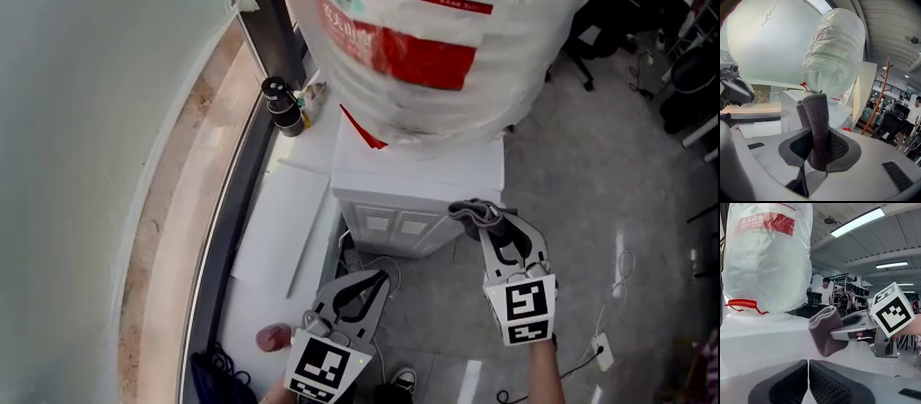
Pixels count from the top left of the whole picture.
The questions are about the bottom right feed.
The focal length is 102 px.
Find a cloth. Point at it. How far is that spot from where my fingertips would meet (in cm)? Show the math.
Where the fingertips would meet: at (814, 356), depth ≈ 11.0 cm
Cloth: at (826, 331), depth ≈ 24.3 cm
Ahead = object depth - fingertip depth = 24.3 - 11.0 = 13.3 cm
Right of the fingertips ≈ 4.0 cm
Down from the fingertips ≈ 0.0 cm
Distance = sqrt(ahead^2 + right^2 + down^2) = sqrt(13.3^2 + 4.0^2 + 0.0^2) = 13.9 cm
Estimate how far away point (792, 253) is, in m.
0.240
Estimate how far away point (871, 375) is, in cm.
6.6
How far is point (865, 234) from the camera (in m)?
2.123
